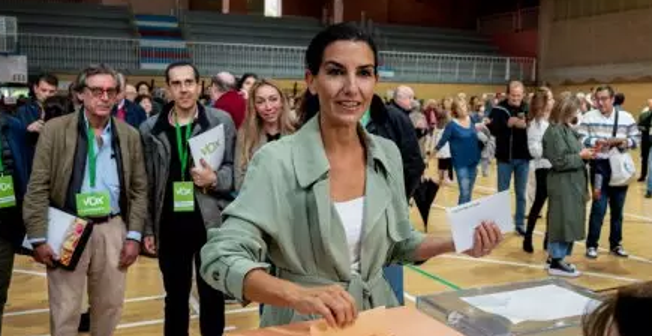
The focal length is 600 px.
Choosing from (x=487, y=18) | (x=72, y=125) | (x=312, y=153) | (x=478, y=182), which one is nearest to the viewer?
(x=312, y=153)

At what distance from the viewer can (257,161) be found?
5.23ft

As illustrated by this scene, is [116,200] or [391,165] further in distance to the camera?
[116,200]

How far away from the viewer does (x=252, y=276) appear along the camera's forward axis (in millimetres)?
1368

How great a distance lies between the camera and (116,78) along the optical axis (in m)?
3.30

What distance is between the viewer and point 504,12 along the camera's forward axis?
25893 mm

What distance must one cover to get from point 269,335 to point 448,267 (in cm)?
471

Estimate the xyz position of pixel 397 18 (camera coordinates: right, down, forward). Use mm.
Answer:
(3195, -6608, 26354)

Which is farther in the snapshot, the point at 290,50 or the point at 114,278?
the point at 290,50

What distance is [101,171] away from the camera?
129 inches

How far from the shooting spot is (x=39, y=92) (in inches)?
222

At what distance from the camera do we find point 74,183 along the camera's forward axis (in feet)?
10.5

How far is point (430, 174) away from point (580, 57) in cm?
1098

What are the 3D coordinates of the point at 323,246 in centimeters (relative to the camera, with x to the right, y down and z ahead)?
(-1, 20, 155)

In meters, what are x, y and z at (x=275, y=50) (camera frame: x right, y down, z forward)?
(-1.67, -3.88, 19.81)

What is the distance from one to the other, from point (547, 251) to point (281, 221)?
509 centimetres

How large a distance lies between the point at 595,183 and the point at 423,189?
201 cm

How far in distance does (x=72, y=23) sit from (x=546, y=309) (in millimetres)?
20682

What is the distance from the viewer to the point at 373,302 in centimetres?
164

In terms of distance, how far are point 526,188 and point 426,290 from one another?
276cm

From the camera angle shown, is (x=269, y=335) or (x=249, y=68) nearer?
(x=269, y=335)

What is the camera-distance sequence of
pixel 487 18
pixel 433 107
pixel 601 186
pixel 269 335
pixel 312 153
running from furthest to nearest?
pixel 487 18 → pixel 433 107 → pixel 601 186 → pixel 312 153 → pixel 269 335

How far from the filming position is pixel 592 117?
606 centimetres
